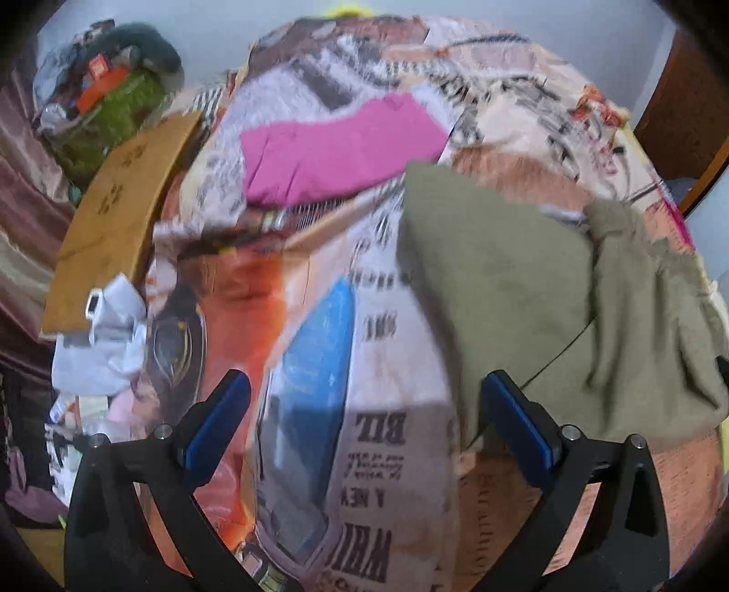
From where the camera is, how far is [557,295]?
0.404 feet

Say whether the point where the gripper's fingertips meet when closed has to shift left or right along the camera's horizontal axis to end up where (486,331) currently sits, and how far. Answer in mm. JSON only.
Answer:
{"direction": "right", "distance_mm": 57}

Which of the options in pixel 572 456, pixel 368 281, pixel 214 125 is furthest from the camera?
pixel 214 125

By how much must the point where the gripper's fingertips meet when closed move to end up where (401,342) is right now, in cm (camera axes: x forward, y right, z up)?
(3.3, 2.1, 0.6)

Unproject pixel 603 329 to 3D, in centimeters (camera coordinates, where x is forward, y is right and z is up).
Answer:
(10.3, 12.1, -1.8)

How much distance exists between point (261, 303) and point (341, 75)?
1.492 feet

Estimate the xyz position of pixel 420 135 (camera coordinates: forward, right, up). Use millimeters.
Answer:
(285, 64, 185)

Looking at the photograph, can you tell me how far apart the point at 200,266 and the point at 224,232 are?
0.040m

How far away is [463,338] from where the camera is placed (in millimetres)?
124

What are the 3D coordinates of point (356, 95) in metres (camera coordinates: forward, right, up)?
(0.402, -0.016, 0.348)

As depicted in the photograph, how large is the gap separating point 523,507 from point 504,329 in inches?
3.49

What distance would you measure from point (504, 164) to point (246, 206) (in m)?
0.275

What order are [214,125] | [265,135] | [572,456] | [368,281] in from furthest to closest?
[214,125]
[265,135]
[368,281]
[572,456]

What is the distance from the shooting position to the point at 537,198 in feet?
0.781

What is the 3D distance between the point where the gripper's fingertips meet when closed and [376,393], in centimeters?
3.1

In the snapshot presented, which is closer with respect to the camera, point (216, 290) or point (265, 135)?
point (216, 290)

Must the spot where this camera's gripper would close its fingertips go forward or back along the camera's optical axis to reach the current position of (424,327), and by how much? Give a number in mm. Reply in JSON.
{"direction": "forward", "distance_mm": 30}

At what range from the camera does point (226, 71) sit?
0.584m

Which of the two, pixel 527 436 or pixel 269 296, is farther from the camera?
pixel 269 296

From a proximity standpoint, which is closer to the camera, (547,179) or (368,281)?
(368,281)

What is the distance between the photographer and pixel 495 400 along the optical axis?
9.2cm

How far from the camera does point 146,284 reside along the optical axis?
32.0cm

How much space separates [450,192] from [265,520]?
234 mm

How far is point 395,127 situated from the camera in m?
0.303

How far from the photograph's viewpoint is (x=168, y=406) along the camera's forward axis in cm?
18.3

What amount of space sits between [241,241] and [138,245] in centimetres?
22.8

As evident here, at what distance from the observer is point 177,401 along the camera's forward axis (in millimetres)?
180
